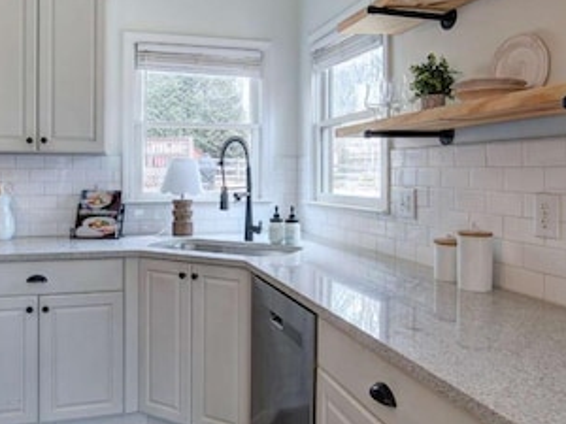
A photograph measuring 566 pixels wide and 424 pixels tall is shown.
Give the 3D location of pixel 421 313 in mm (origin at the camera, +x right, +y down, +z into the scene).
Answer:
(364, 267, 1463)

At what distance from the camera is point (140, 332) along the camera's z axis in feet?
8.41

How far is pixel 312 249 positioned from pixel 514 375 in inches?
65.9

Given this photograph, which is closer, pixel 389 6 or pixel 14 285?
pixel 389 6

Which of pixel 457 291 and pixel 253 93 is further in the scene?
pixel 253 93

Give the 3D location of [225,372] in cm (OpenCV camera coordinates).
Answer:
(-26, 70, 234)

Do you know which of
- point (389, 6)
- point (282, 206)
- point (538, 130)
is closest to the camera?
point (538, 130)

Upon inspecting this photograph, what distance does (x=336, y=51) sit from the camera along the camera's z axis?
2.85 m

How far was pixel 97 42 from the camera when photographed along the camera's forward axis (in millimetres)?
2673

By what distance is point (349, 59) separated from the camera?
277cm

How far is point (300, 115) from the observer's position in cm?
335

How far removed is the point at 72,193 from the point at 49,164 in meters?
0.21

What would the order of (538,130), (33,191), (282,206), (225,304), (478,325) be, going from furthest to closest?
(282,206), (33,191), (225,304), (538,130), (478,325)

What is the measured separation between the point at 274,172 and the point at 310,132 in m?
0.35

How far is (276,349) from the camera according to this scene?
1946 mm

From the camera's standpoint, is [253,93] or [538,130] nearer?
[538,130]

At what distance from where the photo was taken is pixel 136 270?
8.33 feet

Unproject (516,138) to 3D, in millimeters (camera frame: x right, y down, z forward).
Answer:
(725, -237, 1709)

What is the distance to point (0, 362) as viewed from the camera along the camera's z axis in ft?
7.72

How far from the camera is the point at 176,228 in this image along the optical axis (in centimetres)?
302

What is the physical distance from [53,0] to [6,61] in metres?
0.40

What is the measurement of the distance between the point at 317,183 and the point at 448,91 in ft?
4.66

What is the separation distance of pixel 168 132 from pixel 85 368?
1.43 metres
